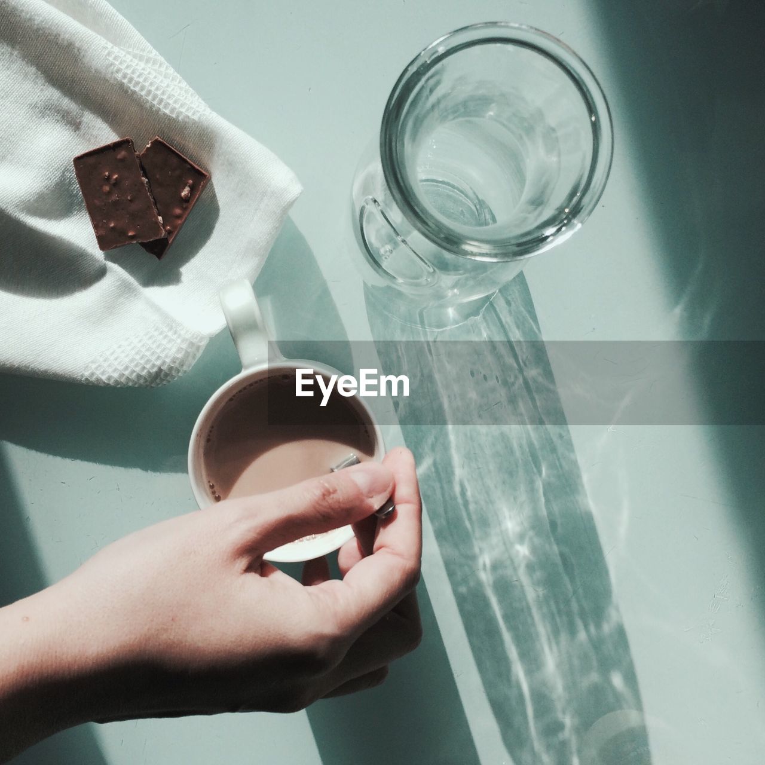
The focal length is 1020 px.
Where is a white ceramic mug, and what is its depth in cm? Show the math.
Pixel: (253, 371)
Opposite edges: (229, 284), (303, 559)
Size in pixels = sqrt((303 - 229)**2 + (559 - 284)**2) = 285 px
Real size ~ 11.7 cm
Distance = focal length * real size / size in pixels = 1020 * 11.7 / 285 = 41.9 cm
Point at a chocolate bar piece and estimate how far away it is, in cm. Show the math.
Pixel: (171, 188)
Opposite edges: (164, 254), (168, 144)
Size in pixels = sqrt((168 - 164)**2 + (254 - 144)**2) = 110 px
Real size ~ 4.7 cm
Distance = focal length * real size / size in pixels = 1020 * 4.7 / 110 = 43.6 cm
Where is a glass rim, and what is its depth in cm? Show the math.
Pixel: (586, 186)
Opposite edges: (487, 260), (505, 21)
Size in pixels = sqrt((505 - 487)**2 + (260 - 21)**2) = 240 px
Real size ~ 8.6 cm
Distance = focal length * real size / size in pixels = 1020 * 8.6 / 240 = 36.5 cm
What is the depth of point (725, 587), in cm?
47.6
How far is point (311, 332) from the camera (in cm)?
46.3
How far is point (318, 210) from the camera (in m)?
0.46
